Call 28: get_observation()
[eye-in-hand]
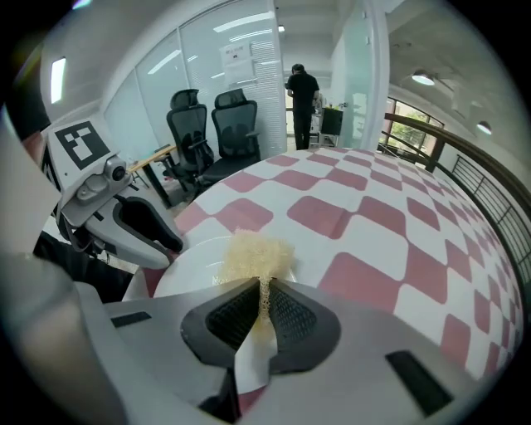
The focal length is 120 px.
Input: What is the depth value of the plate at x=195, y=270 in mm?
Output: 125 millimeters
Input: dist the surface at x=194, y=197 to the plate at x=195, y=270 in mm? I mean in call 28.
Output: 1639 millimeters
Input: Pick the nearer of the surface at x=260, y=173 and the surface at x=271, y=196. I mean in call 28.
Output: the surface at x=271, y=196
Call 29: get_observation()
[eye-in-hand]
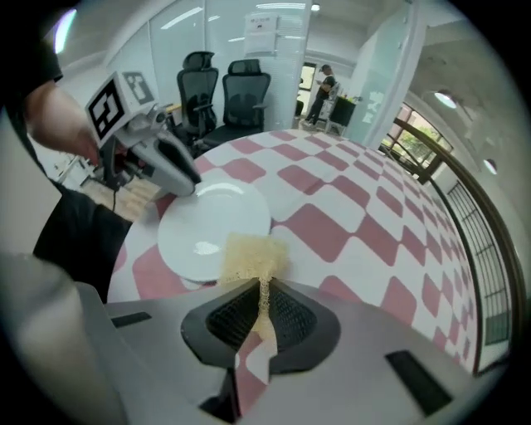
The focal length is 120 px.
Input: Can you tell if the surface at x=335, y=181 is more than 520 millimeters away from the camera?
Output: no
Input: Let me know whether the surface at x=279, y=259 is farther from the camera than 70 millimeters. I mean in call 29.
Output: yes
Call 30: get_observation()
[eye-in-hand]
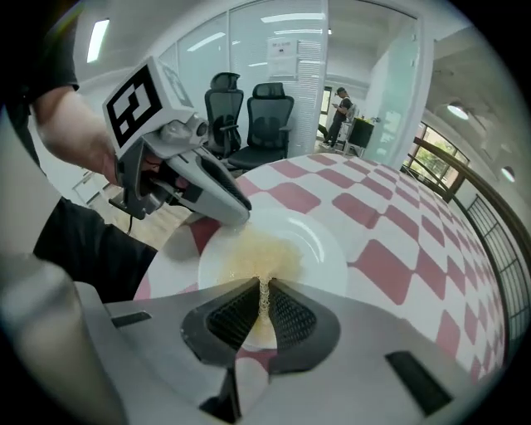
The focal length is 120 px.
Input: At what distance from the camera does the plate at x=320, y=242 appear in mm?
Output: 141 millimeters
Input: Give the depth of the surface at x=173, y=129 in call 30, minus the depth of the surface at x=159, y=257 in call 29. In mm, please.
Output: -44 millimeters
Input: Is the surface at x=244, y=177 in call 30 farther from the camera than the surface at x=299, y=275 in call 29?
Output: yes
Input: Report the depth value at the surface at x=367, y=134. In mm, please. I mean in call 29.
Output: 1073 millimeters
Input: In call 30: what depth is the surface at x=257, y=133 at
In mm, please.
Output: 1259 millimeters
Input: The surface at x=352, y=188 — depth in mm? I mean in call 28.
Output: 209 millimeters
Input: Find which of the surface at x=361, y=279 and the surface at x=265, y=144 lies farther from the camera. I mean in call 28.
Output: the surface at x=265, y=144
